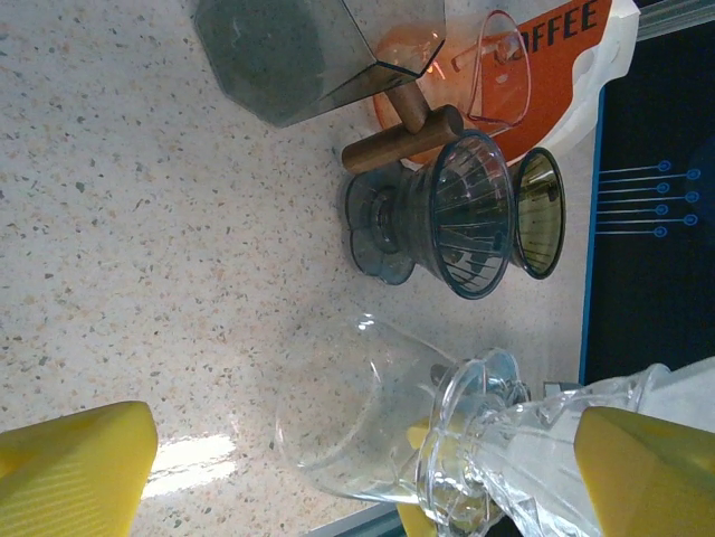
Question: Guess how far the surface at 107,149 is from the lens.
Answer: 19.4 cm

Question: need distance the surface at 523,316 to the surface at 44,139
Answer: 49.9 cm

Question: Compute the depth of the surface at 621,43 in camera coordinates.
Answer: 37.0 cm

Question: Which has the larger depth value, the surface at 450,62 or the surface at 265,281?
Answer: the surface at 450,62

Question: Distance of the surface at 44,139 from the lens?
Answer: 17.7 cm

